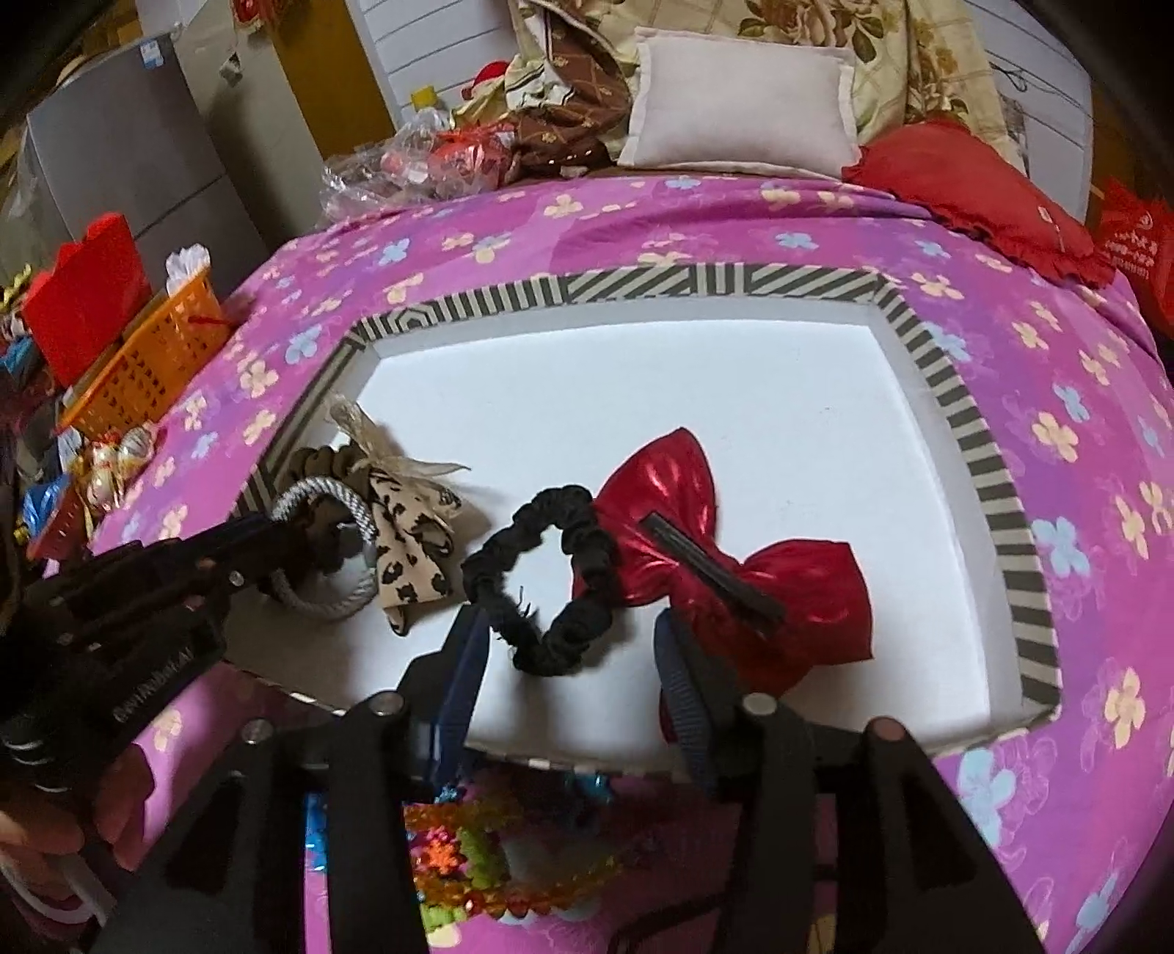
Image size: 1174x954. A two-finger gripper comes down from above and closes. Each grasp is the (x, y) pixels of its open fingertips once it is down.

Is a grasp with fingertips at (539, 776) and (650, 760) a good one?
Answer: No

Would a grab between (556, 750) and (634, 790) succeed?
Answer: No

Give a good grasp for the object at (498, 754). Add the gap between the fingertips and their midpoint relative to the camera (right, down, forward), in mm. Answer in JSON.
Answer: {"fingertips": [[588, 812], [600, 729]], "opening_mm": 25, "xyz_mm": [8, 75, 110]}

